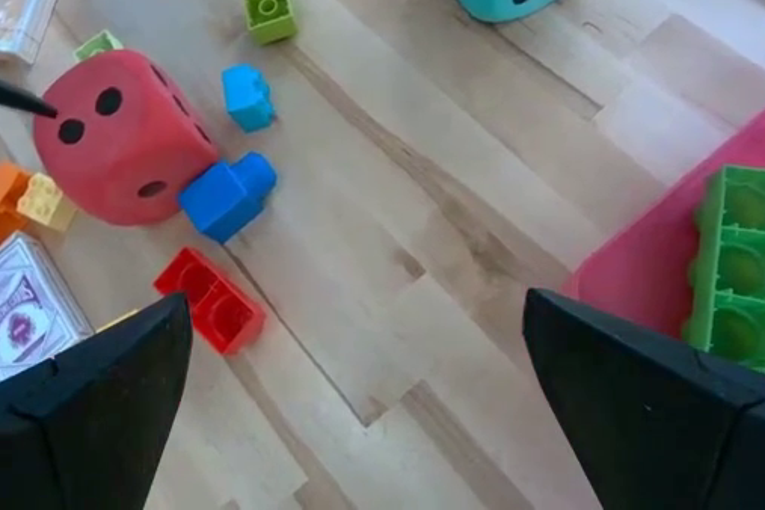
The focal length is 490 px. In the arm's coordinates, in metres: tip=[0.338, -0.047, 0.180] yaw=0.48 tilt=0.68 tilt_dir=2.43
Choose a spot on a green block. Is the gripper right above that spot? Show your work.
Green block: at (749, 269)
Where the gripper would land: (434, 349)
Gap right in the image ≈ 0.151 m
Gap up in the image ≈ 0.034 m
Image right, in the arm's axes = (cos(yaw), sin(yaw)) = (cos(0.48), sin(0.48)) = (0.887, 0.462)
Image up, in the arm's axes = (-sin(yaw), cos(yaw)) = (-0.462, 0.887)
Move = gap right * image right + gap up * image up = 0.151 * (0.887, 0.462) + 0.034 * (-0.462, 0.887) = (0.118, 0.100) m
Target = tip + move = (0.338, -0.047) + (0.118, 0.100) = (0.456, 0.053) m
Length of the move = sqrt(0.118^2 + 0.100^2) = 0.155 m
Lined up (within 0.02 m)? 0.155 >= 0.02, so no
